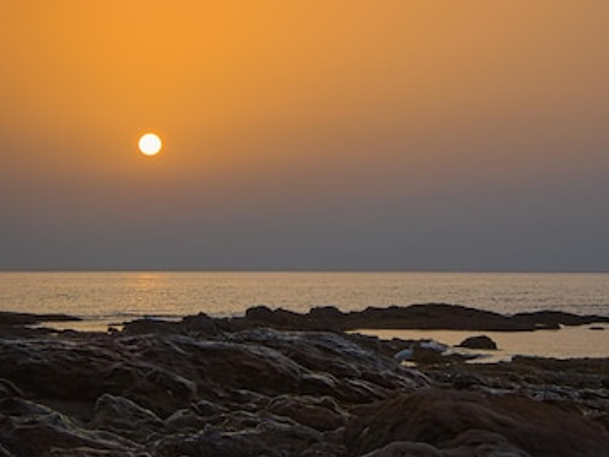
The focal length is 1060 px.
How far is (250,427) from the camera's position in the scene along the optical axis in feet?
51.0

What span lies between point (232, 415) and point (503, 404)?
6.48 meters

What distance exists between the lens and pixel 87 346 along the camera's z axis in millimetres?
21248

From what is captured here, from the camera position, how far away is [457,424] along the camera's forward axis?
36.0ft

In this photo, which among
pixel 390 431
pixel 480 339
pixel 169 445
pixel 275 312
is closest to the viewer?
pixel 390 431

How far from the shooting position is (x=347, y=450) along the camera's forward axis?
39.3 ft

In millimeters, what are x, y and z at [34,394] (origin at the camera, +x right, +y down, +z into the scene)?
(-4822, 2961, 19616)

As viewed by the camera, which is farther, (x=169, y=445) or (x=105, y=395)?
(x=105, y=395)

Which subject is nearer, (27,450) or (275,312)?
(27,450)

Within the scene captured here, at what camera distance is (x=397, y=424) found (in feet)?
38.0

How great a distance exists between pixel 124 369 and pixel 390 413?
922 cm

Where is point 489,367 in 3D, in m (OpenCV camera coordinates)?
(7.17, 5.39, 40.83)

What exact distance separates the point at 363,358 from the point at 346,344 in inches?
54.1

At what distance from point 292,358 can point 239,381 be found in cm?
275

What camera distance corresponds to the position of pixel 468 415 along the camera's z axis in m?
11.1

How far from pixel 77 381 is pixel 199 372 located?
254cm

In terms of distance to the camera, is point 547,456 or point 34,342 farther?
point 34,342

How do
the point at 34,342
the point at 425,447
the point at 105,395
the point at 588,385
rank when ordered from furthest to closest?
the point at 588,385, the point at 34,342, the point at 105,395, the point at 425,447

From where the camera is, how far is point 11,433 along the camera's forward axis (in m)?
13.8

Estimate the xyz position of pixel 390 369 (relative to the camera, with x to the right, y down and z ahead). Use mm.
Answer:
(2053, 3351, 25293)

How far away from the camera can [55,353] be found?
67.0 ft

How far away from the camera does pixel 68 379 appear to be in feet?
65.1

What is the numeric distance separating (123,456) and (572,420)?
17.3 feet
